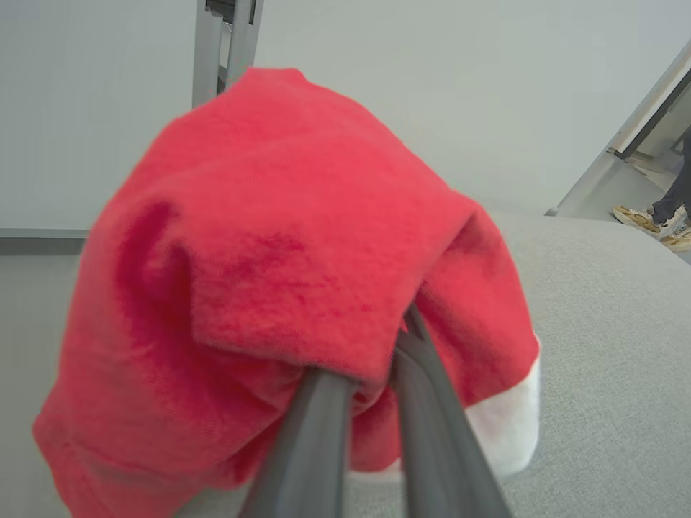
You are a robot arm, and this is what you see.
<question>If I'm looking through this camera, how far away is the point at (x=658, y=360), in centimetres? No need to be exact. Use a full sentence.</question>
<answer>Relative to the camera, the point at (x=658, y=360) sits at a depth of 37 centimetres.</answer>
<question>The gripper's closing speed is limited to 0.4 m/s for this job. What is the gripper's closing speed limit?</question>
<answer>The closing speed limit is 0.4 m/s.</answer>
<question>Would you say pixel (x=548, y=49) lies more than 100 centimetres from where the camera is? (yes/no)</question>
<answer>No</answer>
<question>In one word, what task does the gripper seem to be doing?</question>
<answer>Grasping</answer>
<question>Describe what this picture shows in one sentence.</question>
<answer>A gripper with two grey fingers holds a bunched-up red cloth with a white edge above a light grey surface, with someone's shoes visible in the background.</answer>
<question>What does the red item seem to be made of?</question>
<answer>Soft, fuzzy fabric</answer>
